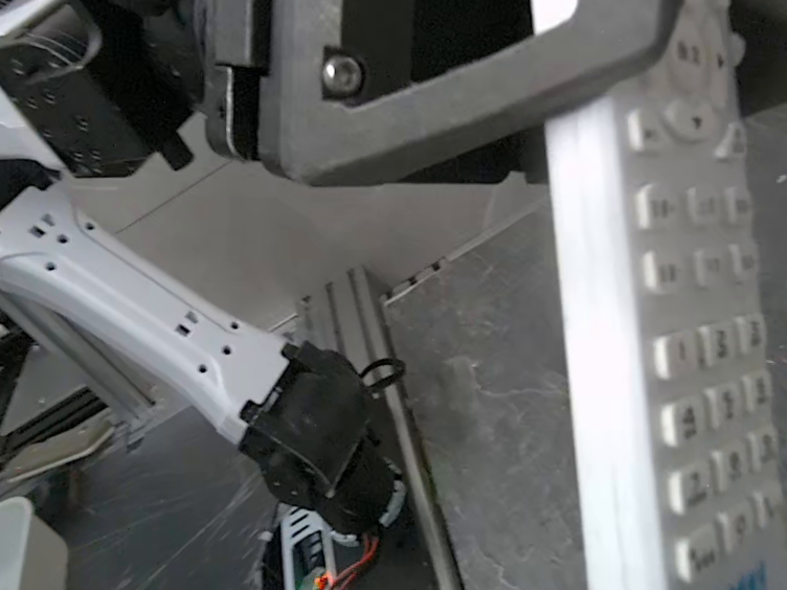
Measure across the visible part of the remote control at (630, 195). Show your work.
Real span ≈ 3.3 cm
Opposite edges: (551, 203), (745, 184)
Apparent span = √((745 − 551)² + (203 − 184)²) = 195 px
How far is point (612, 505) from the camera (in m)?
0.105
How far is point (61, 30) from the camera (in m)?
0.259
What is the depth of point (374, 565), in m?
0.517
